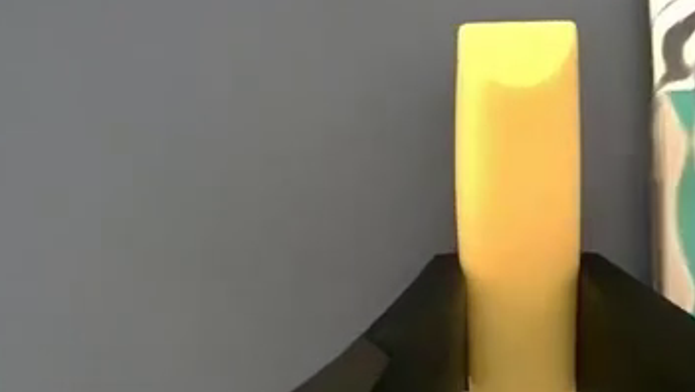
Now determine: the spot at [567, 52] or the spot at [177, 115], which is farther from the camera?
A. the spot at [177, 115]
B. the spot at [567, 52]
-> A.
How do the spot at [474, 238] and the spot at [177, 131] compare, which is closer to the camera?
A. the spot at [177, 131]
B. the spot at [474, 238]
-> B.
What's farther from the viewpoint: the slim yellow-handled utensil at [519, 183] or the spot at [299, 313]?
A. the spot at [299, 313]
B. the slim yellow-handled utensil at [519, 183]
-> A.
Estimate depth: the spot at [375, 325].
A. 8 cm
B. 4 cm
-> A.
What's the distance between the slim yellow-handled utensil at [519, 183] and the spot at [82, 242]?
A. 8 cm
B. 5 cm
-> A.
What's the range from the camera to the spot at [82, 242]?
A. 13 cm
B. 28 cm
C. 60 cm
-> A.
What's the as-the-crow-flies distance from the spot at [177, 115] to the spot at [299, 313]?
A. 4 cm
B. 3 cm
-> A.
